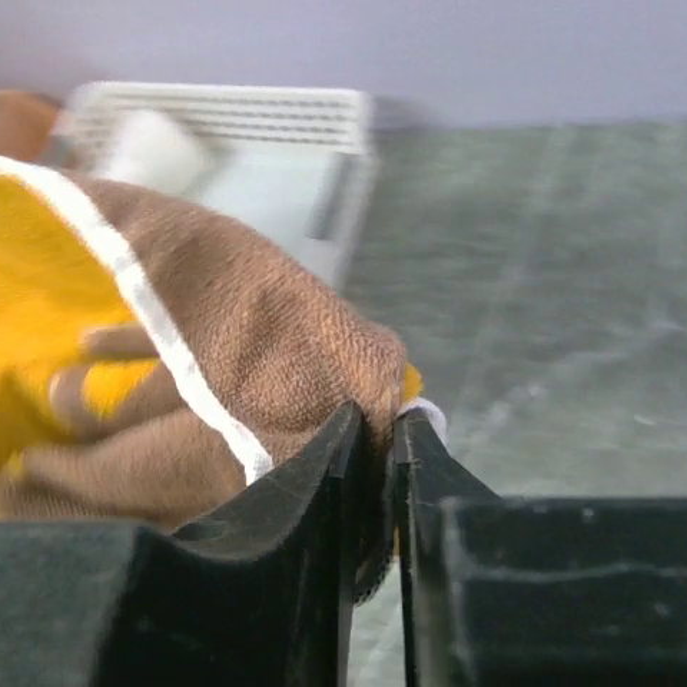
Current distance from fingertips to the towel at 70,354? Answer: 0.100 m
